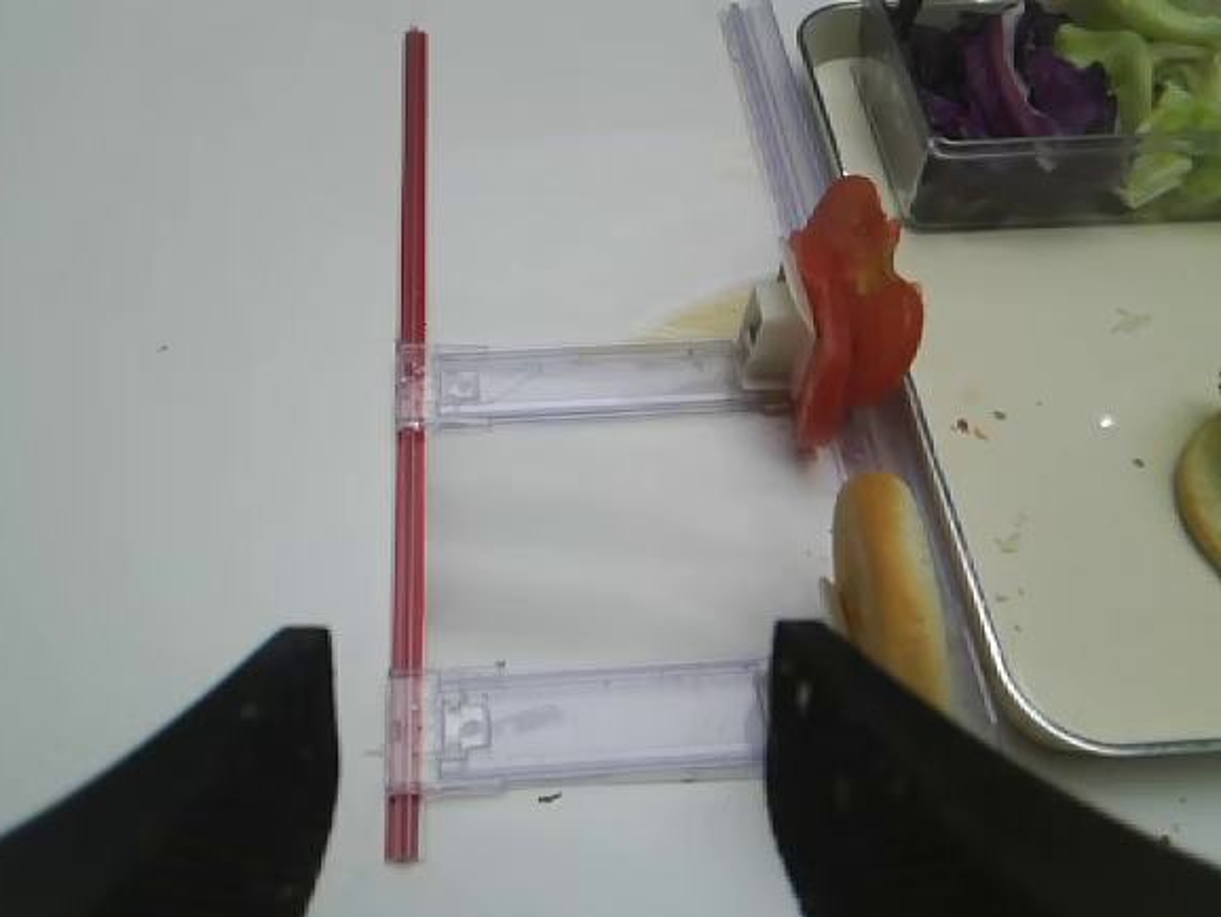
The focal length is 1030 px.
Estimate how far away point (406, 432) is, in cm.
39.5
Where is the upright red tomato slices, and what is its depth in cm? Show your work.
Position in the image: (854, 315)
Edges: (812, 313), (922, 309)
Size in pixels = √((922 − 812)² + (313 − 309)²) = 110 px
Physical size ≈ 3.6 cm
Depth = focal length × physical size / size in pixels = 1030 × 3.6 / 110 = 33.7 cm
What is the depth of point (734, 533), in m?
0.37
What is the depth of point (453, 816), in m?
0.32
